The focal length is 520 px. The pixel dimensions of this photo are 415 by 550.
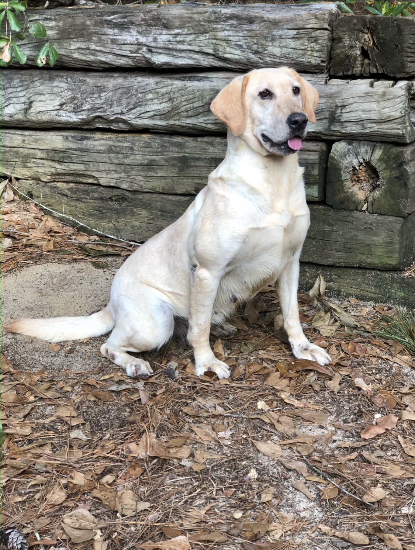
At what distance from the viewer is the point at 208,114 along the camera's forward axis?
3996mm

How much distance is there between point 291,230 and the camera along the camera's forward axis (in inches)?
119

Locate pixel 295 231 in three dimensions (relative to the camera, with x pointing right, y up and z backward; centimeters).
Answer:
(52, 26, -306)

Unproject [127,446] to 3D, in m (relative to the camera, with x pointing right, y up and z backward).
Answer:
(-0.40, -0.85, -2.57)

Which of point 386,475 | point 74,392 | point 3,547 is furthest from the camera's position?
point 74,392

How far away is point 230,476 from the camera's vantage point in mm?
2369

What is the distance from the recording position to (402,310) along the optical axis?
378 cm

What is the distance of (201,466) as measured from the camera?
7.96ft

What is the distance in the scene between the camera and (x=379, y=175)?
11.9 ft

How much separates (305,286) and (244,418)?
1646mm

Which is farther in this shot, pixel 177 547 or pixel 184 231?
pixel 184 231

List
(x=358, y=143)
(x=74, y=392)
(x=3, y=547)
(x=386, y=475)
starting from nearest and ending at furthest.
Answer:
1. (x=3, y=547)
2. (x=386, y=475)
3. (x=74, y=392)
4. (x=358, y=143)

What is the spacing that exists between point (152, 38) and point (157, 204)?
131 cm

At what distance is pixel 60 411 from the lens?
282 cm

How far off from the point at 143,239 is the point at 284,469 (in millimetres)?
2753

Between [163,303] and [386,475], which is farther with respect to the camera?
[163,303]

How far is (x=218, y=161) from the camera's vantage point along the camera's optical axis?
411cm

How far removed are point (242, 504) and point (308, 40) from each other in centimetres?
299

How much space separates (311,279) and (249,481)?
2095 mm

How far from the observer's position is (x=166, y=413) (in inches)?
111

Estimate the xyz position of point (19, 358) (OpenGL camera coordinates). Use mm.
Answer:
(-1207, -535, -3324)

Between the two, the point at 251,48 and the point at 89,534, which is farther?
the point at 251,48

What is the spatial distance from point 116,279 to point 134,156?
1.35 meters
